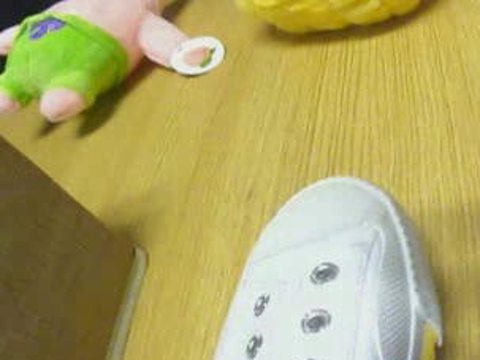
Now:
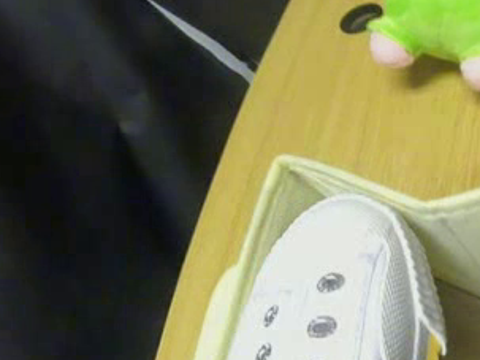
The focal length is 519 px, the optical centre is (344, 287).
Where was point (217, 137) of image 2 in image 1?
out of view
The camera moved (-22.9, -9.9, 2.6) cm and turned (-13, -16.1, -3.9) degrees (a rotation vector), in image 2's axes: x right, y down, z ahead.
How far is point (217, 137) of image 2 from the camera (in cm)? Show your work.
Same point in image 1: out of view, so can't triangulate
Depth by eye ≈ 77.6 cm
